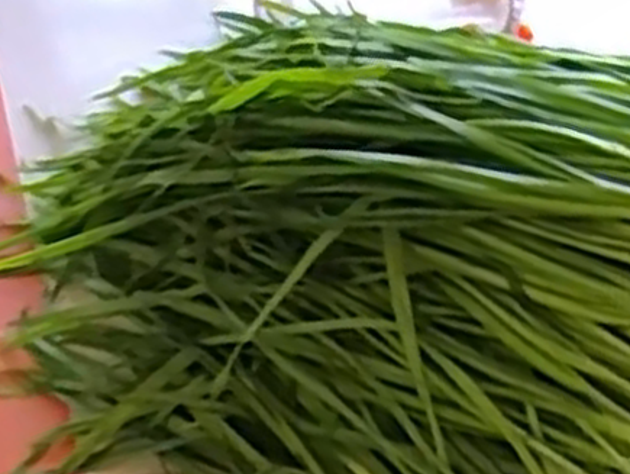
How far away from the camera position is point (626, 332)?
0.334 metres

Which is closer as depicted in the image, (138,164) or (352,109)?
(352,109)

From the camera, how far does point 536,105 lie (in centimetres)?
35.9

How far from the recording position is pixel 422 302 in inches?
15.04

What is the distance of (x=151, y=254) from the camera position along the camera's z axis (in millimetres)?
457

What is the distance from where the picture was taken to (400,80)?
390 millimetres

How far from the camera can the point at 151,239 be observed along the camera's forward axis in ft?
1.515

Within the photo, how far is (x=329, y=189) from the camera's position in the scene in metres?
0.388

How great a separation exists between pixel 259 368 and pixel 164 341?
0.163 feet

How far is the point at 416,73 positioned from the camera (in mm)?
387

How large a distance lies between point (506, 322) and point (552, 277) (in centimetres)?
2.7

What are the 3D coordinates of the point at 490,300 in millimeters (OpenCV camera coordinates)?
(59, 21, 362)

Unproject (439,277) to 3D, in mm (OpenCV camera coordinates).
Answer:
(43, 14, 373)

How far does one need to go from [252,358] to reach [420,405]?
79mm

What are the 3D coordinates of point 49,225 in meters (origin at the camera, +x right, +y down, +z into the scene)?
(-0.115, -0.006, 0.501)

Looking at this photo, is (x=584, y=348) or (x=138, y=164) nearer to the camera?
(x=584, y=348)

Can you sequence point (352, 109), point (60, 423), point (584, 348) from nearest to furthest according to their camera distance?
point (584, 348), point (352, 109), point (60, 423)

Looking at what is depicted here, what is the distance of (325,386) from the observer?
39.3 cm

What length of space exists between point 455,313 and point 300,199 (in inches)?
2.77

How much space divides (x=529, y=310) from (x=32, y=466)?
0.656 feet

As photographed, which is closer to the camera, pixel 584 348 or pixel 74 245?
pixel 584 348

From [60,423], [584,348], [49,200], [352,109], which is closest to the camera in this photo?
[584,348]

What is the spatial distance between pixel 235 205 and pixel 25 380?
11.7cm
